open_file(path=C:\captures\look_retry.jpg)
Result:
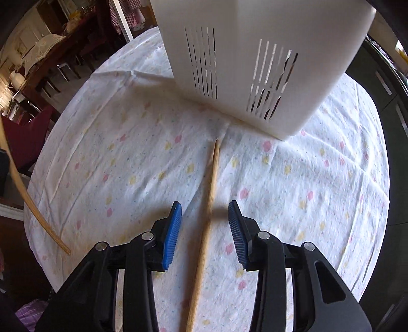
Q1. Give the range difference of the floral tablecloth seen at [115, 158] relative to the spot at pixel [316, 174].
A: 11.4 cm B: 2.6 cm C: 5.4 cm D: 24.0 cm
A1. B

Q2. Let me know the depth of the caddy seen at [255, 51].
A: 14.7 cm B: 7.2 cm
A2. B

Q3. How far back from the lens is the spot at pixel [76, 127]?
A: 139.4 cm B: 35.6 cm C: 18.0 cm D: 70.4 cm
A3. C

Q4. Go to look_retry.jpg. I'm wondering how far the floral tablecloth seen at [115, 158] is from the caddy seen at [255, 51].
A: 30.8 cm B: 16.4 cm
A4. B

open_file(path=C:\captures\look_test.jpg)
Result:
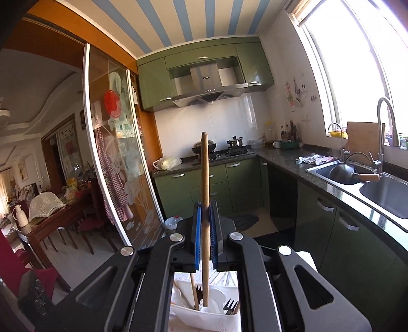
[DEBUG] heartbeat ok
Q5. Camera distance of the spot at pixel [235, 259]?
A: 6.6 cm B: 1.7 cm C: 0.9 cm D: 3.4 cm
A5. A

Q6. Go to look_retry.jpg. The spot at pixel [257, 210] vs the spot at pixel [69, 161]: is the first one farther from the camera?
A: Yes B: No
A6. B

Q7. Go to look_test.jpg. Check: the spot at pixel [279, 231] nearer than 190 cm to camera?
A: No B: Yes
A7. B

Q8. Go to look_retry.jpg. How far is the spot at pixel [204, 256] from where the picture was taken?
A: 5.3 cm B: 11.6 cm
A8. B

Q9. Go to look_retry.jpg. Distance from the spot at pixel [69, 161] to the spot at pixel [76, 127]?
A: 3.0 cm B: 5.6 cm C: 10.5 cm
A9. B

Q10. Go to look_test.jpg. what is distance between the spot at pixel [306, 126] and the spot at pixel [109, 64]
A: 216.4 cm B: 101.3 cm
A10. A

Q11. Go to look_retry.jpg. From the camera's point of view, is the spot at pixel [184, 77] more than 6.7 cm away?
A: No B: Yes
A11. B

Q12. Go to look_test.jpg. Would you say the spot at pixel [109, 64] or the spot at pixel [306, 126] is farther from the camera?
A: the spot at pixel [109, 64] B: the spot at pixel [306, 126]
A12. B

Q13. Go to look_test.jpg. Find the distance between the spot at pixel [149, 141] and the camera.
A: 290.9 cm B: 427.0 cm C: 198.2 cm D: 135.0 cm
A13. C

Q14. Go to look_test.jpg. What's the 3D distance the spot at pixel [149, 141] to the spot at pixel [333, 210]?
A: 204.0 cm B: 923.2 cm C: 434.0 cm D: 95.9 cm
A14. A

